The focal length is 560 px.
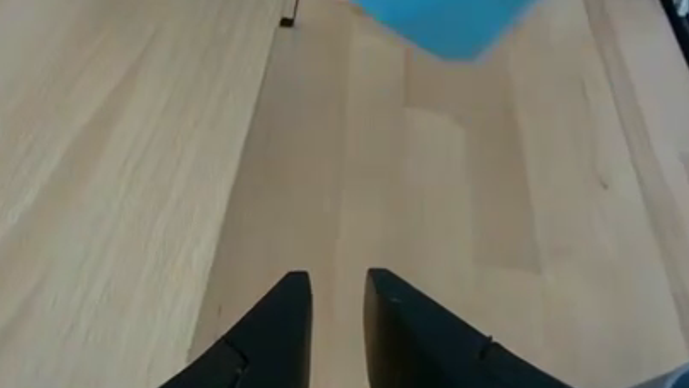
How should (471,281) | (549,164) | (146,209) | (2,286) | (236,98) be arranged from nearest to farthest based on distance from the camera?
1. (2,286)
2. (146,209)
3. (236,98)
4. (471,281)
5. (549,164)

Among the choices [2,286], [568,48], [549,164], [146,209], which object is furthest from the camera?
[568,48]

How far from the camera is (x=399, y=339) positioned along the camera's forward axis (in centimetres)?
8.1

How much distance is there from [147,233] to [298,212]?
19.6 cm

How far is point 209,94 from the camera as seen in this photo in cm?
21.7

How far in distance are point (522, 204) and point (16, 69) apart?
1.116ft

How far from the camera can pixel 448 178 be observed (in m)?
0.417

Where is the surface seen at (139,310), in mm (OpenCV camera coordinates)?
(-63, 36, 164)

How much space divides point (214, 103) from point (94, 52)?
0.055 m

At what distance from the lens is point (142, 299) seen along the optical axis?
16.6cm

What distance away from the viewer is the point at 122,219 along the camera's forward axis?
0.179 metres

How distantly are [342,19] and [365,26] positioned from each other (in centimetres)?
2.0

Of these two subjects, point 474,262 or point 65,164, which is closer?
point 65,164

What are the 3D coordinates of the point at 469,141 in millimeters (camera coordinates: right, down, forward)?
(95, -41, 443)

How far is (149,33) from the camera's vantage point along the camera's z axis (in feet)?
0.749

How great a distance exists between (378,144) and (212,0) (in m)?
0.198

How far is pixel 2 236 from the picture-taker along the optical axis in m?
0.165

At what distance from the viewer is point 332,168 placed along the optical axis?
1.306 ft

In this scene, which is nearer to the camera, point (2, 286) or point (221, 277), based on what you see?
point (2, 286)

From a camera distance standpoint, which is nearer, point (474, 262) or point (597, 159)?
point (474, 262)

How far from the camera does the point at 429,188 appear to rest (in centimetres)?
40.8

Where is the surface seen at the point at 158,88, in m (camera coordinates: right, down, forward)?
(-0.074, -0.042, 0.213)

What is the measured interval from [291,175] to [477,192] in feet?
0.450
